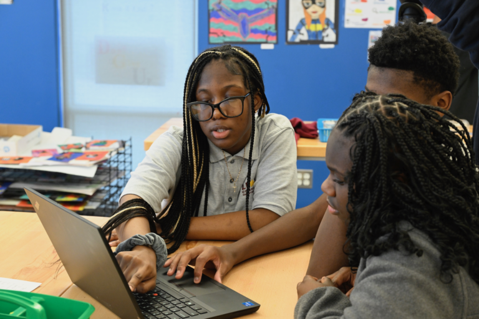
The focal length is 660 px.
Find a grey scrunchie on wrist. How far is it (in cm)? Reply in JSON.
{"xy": [146, 242], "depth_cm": 130.7}
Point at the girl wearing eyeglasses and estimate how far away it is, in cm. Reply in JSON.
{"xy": [208, 166], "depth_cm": 166.4}
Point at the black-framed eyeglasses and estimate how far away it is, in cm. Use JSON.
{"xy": [222, 106], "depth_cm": 156.5}
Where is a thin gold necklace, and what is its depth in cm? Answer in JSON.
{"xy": [238, 172], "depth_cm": 166.8}
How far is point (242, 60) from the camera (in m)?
1.636
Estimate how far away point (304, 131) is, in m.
2.389
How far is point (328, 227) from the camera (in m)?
1.312
